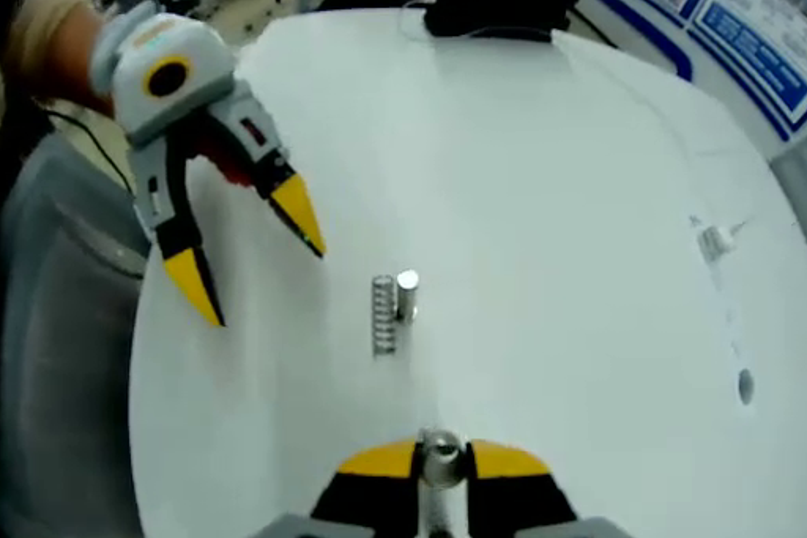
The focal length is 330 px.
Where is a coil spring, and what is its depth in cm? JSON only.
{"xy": [382, 289], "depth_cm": 22.9}
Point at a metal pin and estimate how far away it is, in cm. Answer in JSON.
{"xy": [410, 278], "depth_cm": 17.6}
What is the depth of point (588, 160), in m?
0.329
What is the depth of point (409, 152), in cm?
29.1
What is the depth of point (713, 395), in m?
0.237
